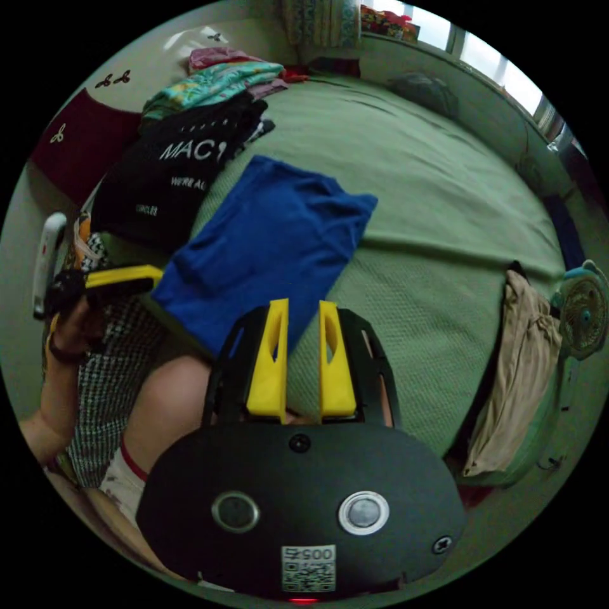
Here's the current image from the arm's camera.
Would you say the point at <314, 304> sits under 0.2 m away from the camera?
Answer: no
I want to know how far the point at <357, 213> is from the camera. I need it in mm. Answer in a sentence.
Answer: From the viewpoint of this photo, the point at <357, 213> is 273 mm away.
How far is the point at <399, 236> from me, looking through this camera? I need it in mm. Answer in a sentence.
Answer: In camera coordinates, the point at <399, 236> has a depth of 270 mm.
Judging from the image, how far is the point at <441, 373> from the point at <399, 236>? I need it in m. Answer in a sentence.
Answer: Taking depth into account, the point at <441, 373> and the point at <399, 236> are 0.244 m apart.
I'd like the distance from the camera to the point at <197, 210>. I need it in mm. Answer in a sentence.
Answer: Relative to the camera, the point at <197, 210> sits at a depth of 292 mm.
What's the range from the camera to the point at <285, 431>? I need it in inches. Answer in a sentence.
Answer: The camera sees the point at <285, 431> at a depth of 1.9 in.
